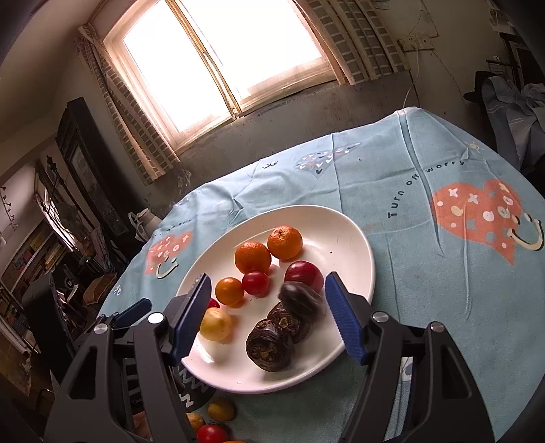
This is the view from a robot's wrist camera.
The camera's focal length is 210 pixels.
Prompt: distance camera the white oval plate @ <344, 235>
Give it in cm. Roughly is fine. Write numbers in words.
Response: Twenty-four centimetres.

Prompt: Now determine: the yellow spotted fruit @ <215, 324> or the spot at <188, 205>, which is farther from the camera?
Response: The spot at <188, 205>.

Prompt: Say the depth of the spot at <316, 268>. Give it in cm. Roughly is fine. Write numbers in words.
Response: Twenty centimetres.

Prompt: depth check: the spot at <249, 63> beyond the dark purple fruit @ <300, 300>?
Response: Yes.

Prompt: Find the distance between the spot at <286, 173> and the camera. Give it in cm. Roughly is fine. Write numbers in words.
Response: Forty-four centimetres.

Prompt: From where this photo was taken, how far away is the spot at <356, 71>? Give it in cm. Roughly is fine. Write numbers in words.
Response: Fifty-nine centimetres.

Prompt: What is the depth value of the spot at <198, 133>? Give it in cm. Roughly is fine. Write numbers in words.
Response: One hundred nine centimetres.

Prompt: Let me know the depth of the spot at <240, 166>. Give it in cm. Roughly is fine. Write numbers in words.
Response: One hundred nineteen centimetres.

